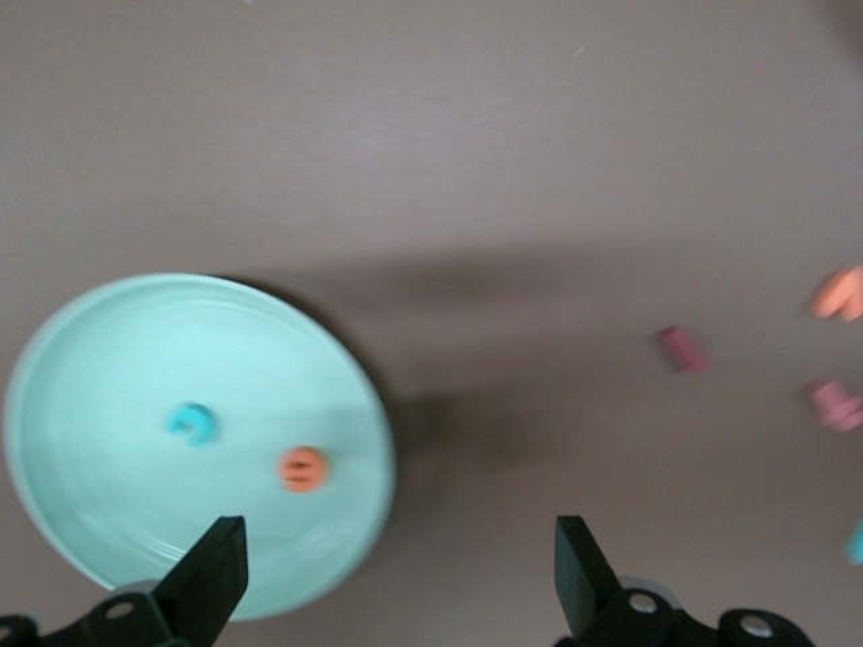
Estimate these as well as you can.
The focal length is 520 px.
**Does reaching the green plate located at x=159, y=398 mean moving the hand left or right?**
Left

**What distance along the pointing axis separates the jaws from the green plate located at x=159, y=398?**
122 mm

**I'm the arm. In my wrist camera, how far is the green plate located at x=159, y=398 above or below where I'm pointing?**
Up 14 mm

